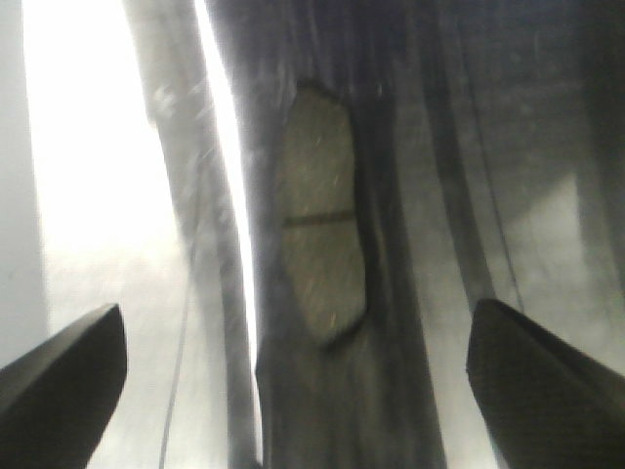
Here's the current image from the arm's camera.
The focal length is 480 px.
If you measured straight from the spot at pixel (76, 132) to the spot at pixel (74, 94) with a ruler, what would you get?
Answer:
0.020 meters
Straight-line distance, the spot at pixel (214, 405) to the spot at pixel (331, 202)?
Answer:
0.107 meters
Distance of the spot at pixel (542, 122) from camera < 0.1 meters? True or false?
Answer:
False
